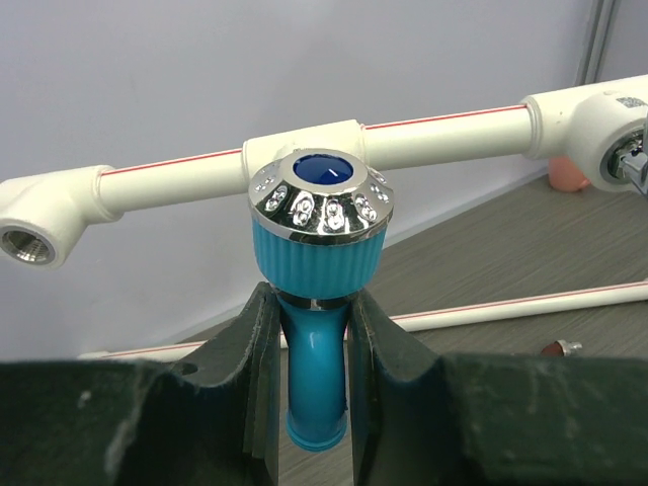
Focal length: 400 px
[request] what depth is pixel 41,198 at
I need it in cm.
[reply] 20.6 cm
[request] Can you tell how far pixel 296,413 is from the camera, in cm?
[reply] 12.8 cm
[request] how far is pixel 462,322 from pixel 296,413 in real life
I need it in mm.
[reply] 488 mm
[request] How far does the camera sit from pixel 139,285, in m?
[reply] 0.611 m
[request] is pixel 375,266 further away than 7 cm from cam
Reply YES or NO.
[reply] YES
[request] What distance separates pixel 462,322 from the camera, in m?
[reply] 0.567 m
